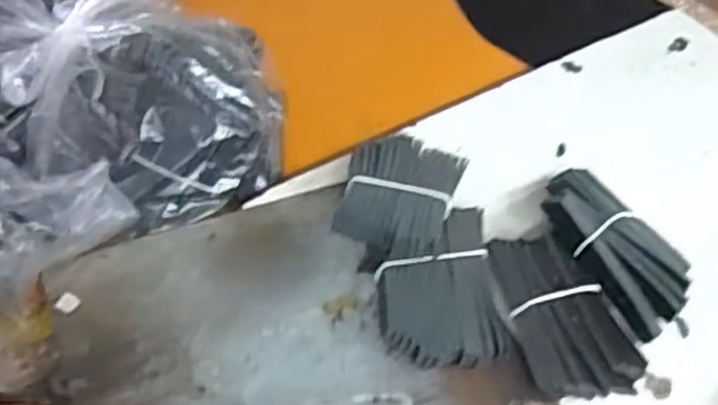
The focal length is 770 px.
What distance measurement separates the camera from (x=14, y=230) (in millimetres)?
457

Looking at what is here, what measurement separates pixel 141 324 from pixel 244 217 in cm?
10.1

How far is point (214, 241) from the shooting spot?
0.52 m

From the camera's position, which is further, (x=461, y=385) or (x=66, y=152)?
(x=66, y=152)

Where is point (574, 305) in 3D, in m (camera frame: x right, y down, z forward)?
(0.130, 0.062, 0.463)

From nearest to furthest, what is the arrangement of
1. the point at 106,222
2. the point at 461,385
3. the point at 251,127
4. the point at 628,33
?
the point at 461,385, the point at 106,222, the point at 251,127, the point at 628,33

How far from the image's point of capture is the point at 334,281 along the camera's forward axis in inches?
19.66

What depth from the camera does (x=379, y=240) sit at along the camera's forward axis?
0.48 m

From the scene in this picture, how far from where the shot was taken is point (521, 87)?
624 mm

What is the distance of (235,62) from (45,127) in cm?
15.1

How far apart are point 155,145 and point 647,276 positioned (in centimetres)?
34.3

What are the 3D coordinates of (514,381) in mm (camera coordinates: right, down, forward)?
(91, 105, 455)

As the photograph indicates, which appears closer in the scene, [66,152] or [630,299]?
[630,299]

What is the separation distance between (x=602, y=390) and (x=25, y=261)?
348mm

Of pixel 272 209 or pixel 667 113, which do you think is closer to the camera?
pixel 272 209

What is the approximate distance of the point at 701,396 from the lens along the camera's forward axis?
17.93 inches

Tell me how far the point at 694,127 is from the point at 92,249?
45.8cm

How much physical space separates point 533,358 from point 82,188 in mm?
316

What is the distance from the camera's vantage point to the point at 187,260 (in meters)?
0.51

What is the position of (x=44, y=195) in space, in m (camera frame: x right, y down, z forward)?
(-0.205, -0.005, 0.508)

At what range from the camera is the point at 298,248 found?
1.686ft

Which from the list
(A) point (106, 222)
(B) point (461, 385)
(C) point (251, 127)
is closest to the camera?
(B) point (461, 385)

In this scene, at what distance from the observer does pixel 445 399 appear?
0.45m
